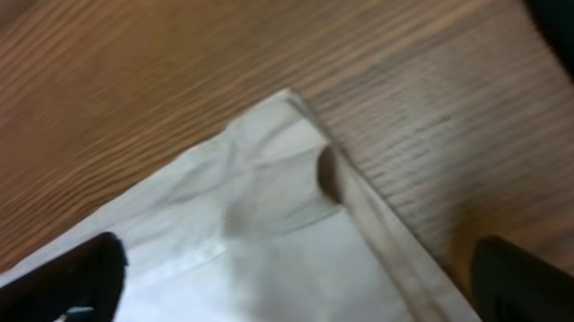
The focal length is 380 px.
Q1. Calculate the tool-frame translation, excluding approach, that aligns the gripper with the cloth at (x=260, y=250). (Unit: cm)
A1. Move the gripper 1.7 cm left and 5.6 cm down.

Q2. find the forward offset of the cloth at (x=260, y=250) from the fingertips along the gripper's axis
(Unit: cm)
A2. Around 5.9 cm to go.

